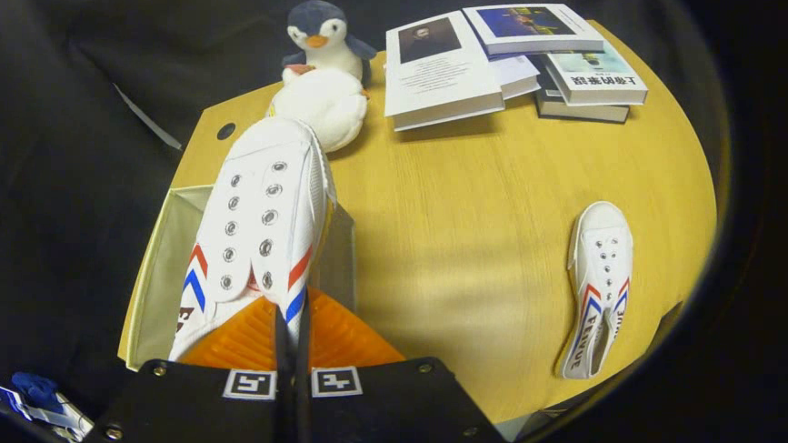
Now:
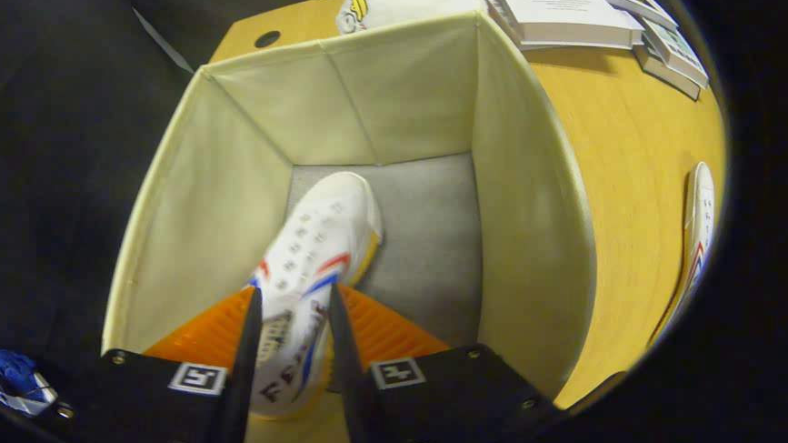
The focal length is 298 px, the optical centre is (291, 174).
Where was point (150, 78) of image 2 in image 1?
[141, 157]
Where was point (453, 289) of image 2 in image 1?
hidden
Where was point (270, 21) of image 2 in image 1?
[228, 112]
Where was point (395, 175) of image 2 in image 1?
hidden
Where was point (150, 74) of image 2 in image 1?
[140, 153]
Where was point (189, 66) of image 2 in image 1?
[173, 142]
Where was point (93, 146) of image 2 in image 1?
[99, 216]
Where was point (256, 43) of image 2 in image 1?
[218, 134]
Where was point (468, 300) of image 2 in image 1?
hidden
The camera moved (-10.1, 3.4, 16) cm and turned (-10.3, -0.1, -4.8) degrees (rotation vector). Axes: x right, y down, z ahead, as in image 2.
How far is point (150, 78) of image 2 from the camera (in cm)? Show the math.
In image 1: (141, 157)
Lens distortion: too large to triangulate
Estimated depth ≈ 75.1 cm
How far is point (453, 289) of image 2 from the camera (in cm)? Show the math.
In image 1: hidden, so can't triangulate
Estimated depth ≈ 20.1 cm
